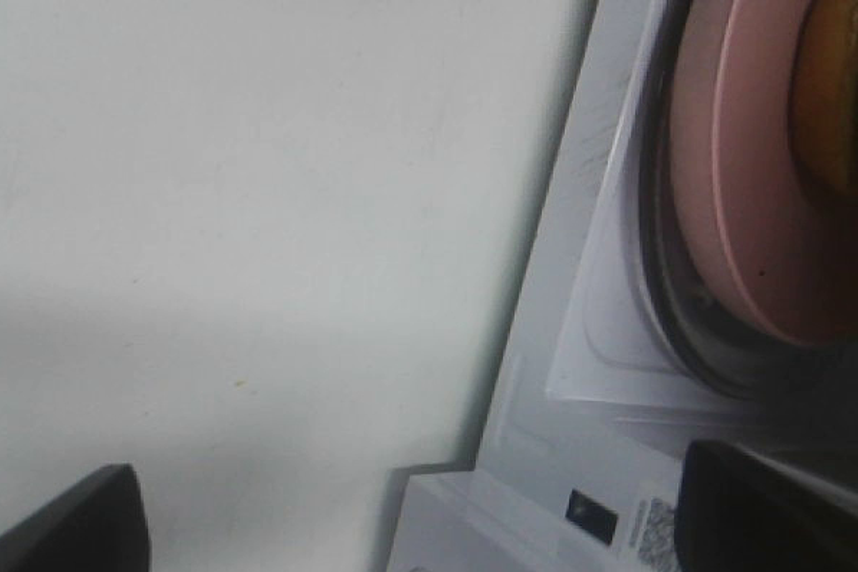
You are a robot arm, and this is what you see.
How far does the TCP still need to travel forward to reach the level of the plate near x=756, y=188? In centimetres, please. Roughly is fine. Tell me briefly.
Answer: Still 21 cm.
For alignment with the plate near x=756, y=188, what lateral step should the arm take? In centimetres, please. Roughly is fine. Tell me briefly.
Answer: 16 cm right, roughly.
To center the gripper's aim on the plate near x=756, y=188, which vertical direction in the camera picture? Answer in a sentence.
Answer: Camera frame says up.
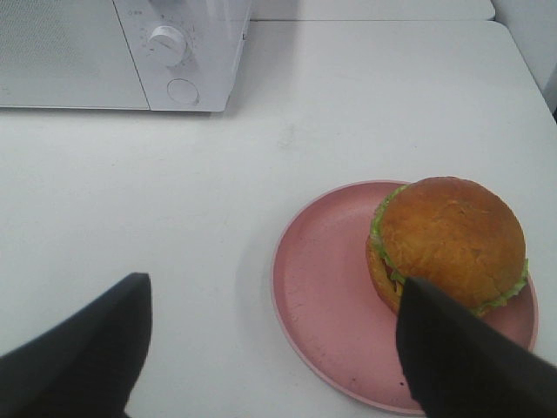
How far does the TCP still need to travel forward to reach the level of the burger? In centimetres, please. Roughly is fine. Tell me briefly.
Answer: Still 16 cm.
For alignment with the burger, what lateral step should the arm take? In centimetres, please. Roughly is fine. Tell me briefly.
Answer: 12 cm right, roughly.
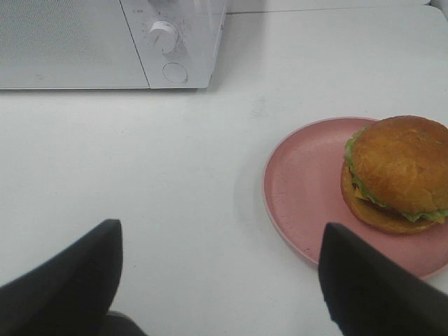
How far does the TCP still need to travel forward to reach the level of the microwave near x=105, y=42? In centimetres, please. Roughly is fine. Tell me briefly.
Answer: Still 40 cm.
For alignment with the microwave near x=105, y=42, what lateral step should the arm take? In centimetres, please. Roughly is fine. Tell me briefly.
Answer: 15 cm left, roughly.
